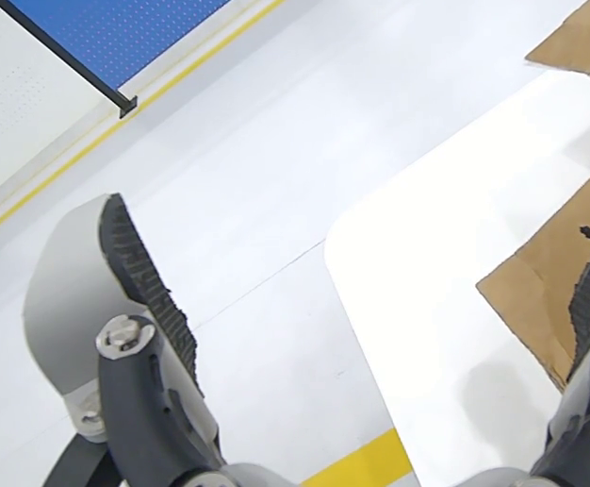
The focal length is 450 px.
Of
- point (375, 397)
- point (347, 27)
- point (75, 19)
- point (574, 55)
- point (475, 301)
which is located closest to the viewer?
point (574, 55)

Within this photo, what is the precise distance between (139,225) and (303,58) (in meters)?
1.039

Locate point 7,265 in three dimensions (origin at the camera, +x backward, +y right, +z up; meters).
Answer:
(-2.630, -1.533, -0.114)

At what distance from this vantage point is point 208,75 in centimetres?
245.8

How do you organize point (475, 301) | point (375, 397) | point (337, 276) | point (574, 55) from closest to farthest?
1. point (574, 55)
2. point (475, 301)
3. point (337, 276)
4. point (375, 397)

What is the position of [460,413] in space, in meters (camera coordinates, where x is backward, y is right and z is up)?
(-0.302, 0.112, -0.117)

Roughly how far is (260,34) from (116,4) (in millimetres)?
792

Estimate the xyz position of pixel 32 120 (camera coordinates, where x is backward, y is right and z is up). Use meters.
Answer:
(-2.824, -1.543, 0.727)

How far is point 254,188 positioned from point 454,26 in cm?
97.4

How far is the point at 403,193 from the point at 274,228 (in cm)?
119.1

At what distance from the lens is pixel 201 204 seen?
6.252 feet

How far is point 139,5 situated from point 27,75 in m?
0.745

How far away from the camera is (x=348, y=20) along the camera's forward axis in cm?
197.8

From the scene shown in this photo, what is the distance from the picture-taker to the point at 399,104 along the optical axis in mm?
1542

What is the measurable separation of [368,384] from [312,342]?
0.217 m

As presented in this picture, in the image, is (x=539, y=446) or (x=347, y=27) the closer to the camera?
(x=539, y=446)

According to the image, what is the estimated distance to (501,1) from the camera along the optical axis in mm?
1495

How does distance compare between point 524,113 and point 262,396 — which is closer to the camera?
point 524,113

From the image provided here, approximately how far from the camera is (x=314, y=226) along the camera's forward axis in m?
1.510

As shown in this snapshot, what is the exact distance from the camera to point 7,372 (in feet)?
6.890

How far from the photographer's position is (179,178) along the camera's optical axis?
2.093 m

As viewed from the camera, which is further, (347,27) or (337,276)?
(347,27)

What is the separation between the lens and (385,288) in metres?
0.387
